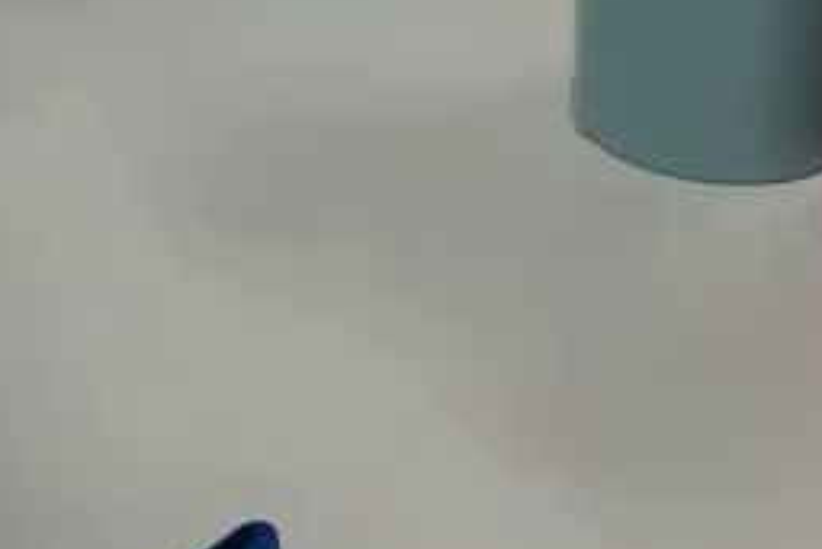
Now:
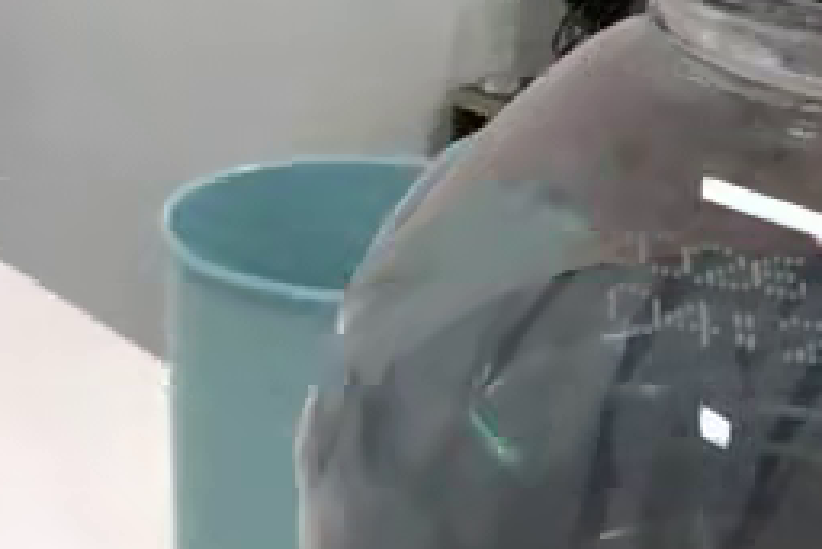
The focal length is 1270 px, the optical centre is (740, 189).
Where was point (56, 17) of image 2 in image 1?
out of view
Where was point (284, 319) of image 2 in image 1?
out of view
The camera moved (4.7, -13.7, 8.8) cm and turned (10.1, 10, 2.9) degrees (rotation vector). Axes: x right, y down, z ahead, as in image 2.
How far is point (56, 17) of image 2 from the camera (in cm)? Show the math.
Same point in image 1: out of view, so can't triangulate
Estimated depth ~ 149.6 cm
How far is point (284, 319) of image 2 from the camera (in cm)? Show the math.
Same point in image 1: out of view, so can't triangulate
Estimated depth ~ 42.7 cm
